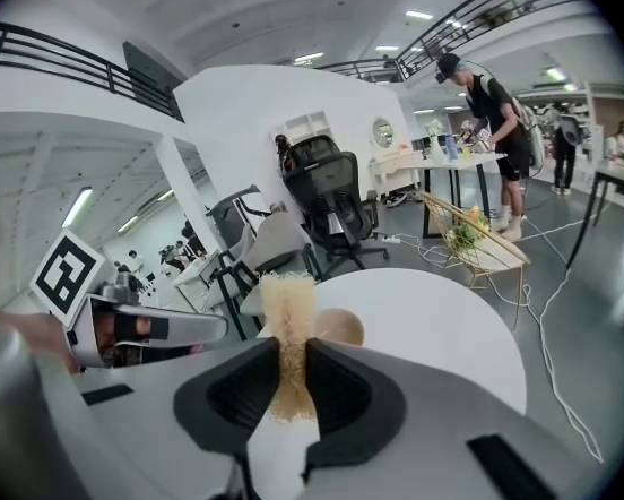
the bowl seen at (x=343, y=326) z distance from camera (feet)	0.9
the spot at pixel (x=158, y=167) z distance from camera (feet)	9.0
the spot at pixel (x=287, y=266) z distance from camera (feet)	7.0
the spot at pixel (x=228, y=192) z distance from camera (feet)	9.6
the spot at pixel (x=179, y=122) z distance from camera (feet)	6.9
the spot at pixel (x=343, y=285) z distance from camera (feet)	1.4
